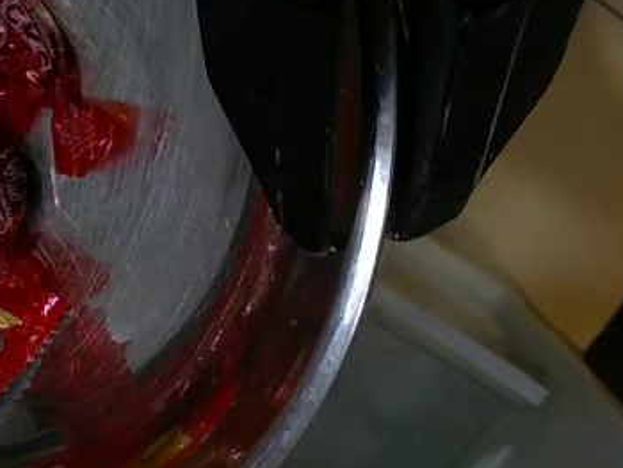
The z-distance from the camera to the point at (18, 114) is 0.153 meters.
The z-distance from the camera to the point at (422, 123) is 0.081 meters.
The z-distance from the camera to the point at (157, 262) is 0.154 meters.
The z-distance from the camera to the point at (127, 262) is 0.156 meters.
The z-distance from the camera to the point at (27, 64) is 0.151 meters.
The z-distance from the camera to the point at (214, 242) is 0.150 meters.
